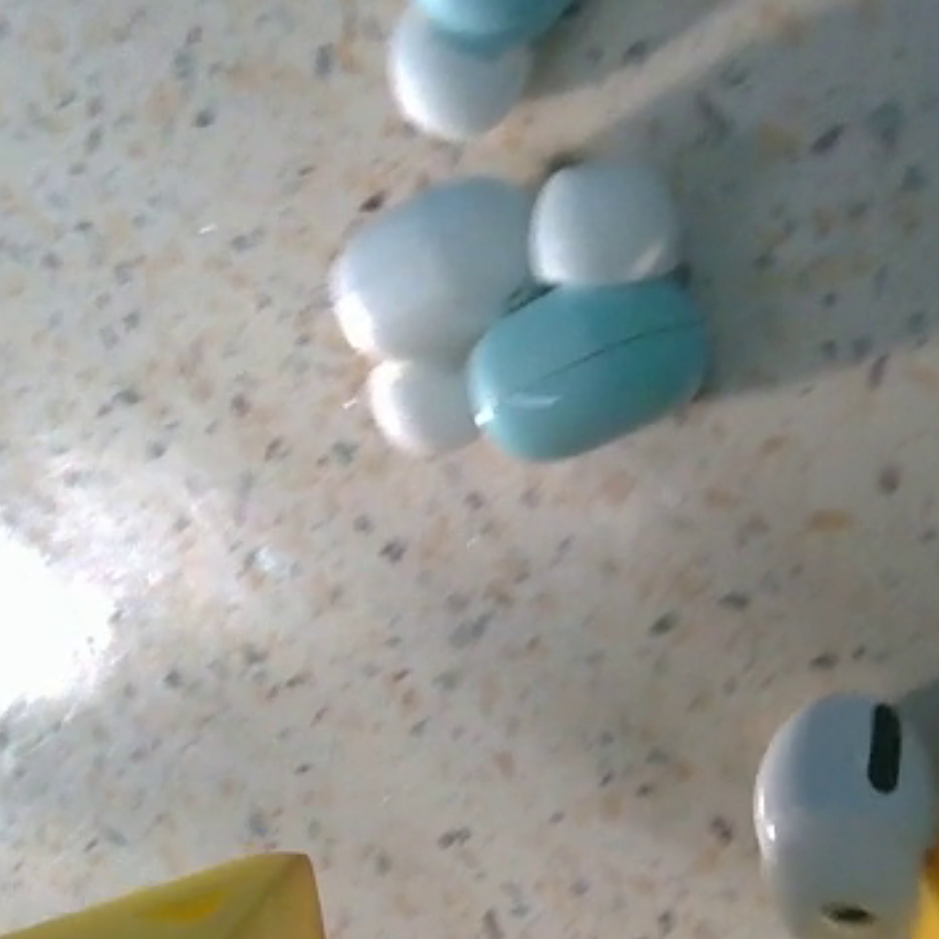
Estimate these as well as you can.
Prompt: Which thirds line would the white earbud at pixel (839, 842) have to cross the centre of the frame to reach: left or right?
Options: right | left
Response: left

Prompt: Of the left or right border of the picture, which does the white earbud at pixel (839, 842) sit away from?
Options: left | right
Response: left

